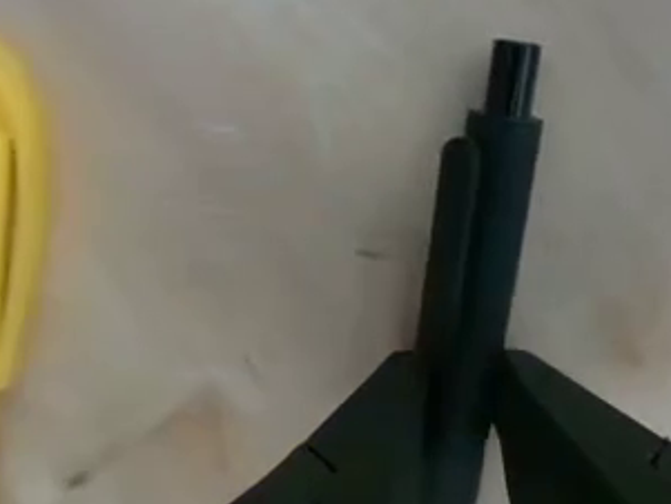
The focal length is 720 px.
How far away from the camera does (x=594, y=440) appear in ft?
0.236

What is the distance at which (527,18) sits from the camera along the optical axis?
0.078 metres

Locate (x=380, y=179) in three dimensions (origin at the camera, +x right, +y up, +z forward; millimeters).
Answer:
(5, 8, 85)

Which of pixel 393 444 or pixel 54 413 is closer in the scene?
pixel 393 444

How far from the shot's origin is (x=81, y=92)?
8.7cm

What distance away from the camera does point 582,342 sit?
0.086 metres

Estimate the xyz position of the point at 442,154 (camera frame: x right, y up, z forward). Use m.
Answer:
(0.012, 0.011, 0.083)

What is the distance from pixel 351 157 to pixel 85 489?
5.7 cm

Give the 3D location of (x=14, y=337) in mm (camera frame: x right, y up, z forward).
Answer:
(-40, -11, 96)

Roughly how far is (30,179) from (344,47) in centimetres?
4.1

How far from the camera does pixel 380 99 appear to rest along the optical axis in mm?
83

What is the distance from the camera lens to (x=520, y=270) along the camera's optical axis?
0.280 ft

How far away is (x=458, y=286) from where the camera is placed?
8.6 centimetres

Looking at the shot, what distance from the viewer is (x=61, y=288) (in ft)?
0.307

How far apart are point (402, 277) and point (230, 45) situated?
0.033 meters

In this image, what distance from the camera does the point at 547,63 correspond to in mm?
79

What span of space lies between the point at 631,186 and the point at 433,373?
33mm

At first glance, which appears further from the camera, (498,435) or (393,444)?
(498,435)

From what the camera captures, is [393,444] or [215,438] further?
[215,438]

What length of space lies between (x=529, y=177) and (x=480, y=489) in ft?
0.142

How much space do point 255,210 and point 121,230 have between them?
0.65 inches
